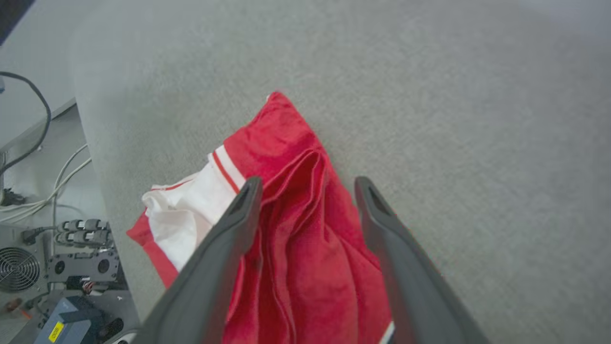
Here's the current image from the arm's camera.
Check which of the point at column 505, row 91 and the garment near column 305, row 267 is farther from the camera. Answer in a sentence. Between the point at column 505, row 91 and the garment near column 305, row 267, the object deeper in the scene is the point at column 505, row 91.
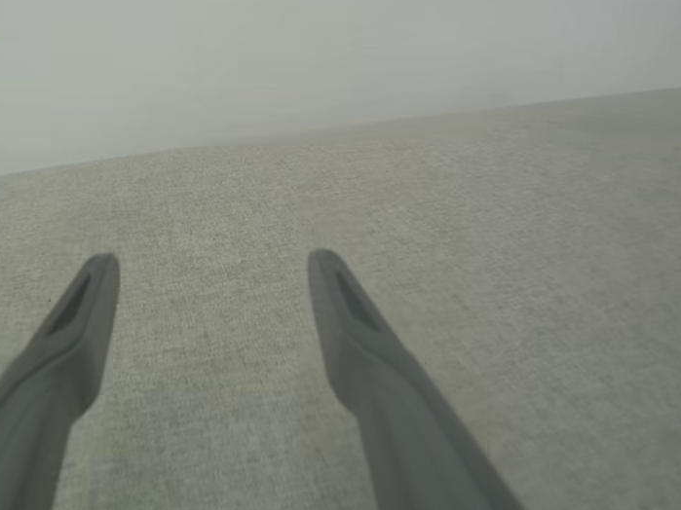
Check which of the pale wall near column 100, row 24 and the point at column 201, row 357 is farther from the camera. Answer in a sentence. Between the pale wall near column 100, row 24 and the point at column 201, row 357, the object deeper in the scene is the pale wall near column 100, row 24.
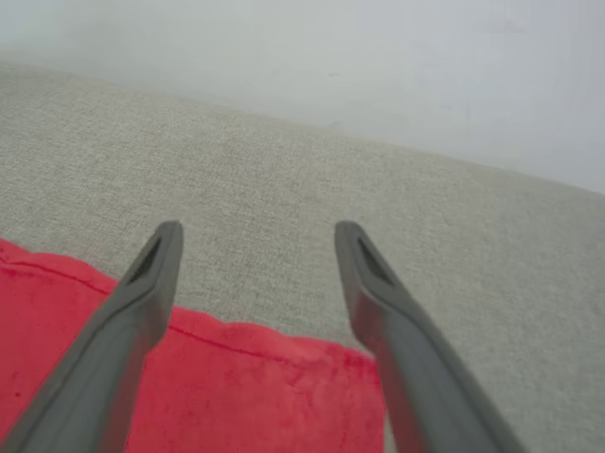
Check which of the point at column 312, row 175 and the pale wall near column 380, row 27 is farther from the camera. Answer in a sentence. Between the point at column 312, row 175 and the pale wall near column 380, row 27, the object deeper in the scene is the pale wall near column 380, row 27.
